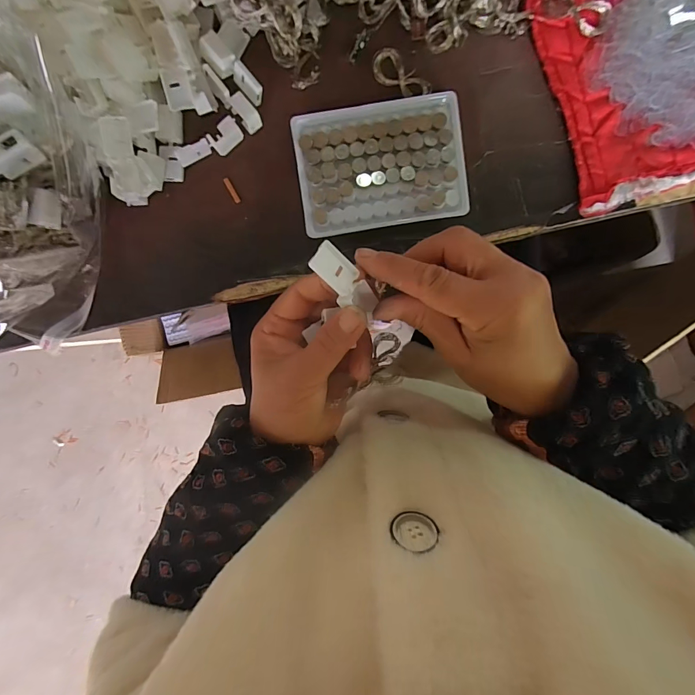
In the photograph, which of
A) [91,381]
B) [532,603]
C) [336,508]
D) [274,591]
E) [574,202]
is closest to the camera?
[532,603]

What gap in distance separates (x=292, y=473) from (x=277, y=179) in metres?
0.229

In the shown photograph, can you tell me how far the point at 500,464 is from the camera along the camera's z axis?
20.8cm

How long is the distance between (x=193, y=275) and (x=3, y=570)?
1437 millimetres

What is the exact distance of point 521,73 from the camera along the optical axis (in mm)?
299

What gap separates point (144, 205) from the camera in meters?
0.311

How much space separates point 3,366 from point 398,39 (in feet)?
4.418

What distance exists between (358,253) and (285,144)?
150mm

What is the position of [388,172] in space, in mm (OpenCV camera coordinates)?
(32, -137, 294)

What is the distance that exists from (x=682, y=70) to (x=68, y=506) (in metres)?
1.523

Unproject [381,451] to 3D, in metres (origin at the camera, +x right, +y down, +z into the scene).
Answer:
(0.022, 0.067, 0.240)

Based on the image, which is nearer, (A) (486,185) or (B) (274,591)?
(B) (274,591)

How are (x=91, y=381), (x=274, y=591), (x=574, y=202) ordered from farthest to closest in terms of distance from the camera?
(x=91, y=381)
(x=574, y=202)
(x=274, y=591)

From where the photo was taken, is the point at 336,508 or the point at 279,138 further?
the point at 279,138

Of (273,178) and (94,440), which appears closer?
(273,178)

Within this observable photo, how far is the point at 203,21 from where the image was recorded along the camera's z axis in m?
0.297

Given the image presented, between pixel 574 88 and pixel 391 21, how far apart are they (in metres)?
0.152

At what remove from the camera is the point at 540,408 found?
0.221 metres

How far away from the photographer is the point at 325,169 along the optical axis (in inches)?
11.64

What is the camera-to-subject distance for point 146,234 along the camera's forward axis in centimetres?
31.2

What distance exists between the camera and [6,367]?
1089mm

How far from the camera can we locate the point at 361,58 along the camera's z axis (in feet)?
0.974

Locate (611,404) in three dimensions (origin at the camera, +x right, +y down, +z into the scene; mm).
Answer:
(145, 31, 205)
